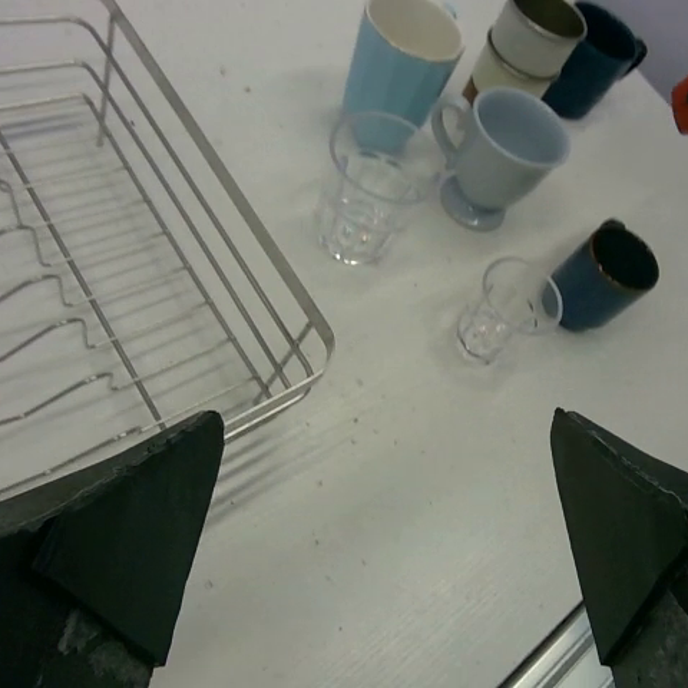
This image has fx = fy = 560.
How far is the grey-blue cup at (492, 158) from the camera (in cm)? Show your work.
Actual size ≈ 9.8 cm
Edges: (450, 164), (568, 149)
Size in pixels = sqrt((568 - 450)^2 + (164 - 149)^2) = 119 px
Distance = focal length * actual size / size in pixels = 560 * 9.8 / 119 = 46.1 cm
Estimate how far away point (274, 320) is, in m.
0.40
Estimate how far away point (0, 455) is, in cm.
30.6
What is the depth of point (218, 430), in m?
0.14
